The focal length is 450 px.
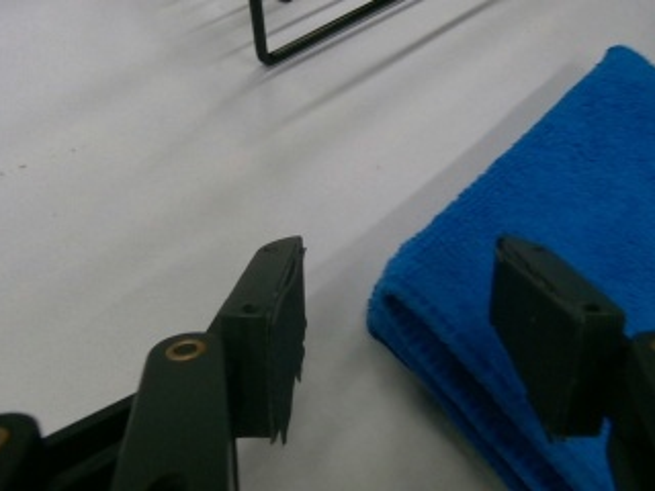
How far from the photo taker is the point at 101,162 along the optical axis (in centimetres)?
14.8

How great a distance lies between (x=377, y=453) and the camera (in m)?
0.116

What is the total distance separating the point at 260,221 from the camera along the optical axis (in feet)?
0.467

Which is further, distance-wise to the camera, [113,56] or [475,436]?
[113,56]

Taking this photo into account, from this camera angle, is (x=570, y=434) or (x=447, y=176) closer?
(x=570, y=434)

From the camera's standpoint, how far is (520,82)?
0.176 m

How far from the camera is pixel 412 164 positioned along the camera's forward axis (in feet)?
0.509

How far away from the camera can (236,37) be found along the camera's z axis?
0.175 m

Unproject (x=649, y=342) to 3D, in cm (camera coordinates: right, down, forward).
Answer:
(4.8, 1.4, 6.3)

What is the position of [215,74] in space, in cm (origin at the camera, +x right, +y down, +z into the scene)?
(-4.1, -6.3, 16.7)

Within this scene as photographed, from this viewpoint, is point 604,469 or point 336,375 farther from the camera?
point 336,375

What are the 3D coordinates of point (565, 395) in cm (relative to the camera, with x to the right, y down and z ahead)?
(3.8, 2.4, 6.8)

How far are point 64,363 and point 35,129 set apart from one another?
0.081 metres

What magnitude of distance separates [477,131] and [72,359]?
0.150 metres

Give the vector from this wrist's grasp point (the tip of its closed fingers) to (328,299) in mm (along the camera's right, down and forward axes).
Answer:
(-16, 9, 20)

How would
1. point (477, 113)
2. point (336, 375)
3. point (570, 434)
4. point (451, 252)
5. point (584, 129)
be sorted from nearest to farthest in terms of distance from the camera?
point (570, 434) < point (451, 252) < point (336, 375) < point (584, 129) < point (477, 113)

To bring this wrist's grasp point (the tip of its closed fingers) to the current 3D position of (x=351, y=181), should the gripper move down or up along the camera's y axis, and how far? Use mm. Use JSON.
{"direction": "up", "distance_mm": 29}

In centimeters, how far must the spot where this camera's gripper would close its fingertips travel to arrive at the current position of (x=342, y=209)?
4.0

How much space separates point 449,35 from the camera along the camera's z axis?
7.25 inches

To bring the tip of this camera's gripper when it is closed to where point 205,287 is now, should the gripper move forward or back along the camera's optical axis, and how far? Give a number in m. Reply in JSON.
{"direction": "forward", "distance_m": 0.019}

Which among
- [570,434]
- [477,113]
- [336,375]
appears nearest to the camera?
[570,434]

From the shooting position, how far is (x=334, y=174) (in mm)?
151

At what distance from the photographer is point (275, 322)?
0.240 ft

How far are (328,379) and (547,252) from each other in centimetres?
6.7

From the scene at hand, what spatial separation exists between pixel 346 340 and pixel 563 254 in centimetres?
6.4

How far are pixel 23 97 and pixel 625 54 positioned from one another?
0.711 feet
